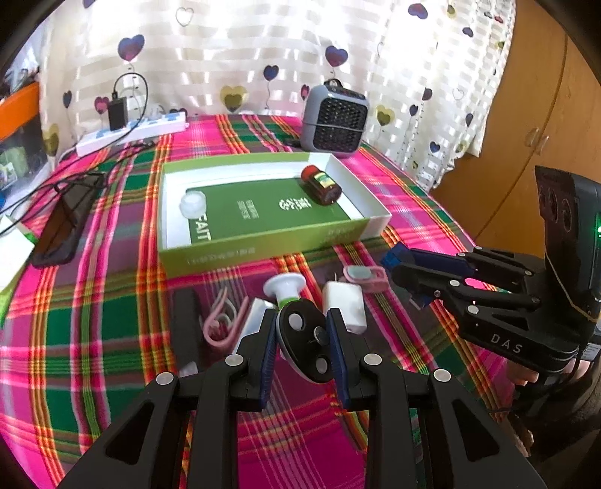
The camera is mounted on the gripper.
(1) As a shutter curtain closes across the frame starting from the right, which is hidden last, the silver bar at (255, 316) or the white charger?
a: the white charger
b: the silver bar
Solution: b: the silver bar
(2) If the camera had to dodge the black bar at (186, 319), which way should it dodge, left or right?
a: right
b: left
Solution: a: right
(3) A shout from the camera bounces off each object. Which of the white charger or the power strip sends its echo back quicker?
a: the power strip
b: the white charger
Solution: b: the white charger
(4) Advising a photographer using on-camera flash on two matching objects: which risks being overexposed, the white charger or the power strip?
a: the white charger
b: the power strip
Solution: a: the white charger
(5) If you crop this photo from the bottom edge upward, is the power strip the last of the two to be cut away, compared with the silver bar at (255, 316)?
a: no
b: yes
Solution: b: yes
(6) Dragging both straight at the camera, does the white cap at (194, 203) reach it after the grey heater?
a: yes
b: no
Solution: b: no
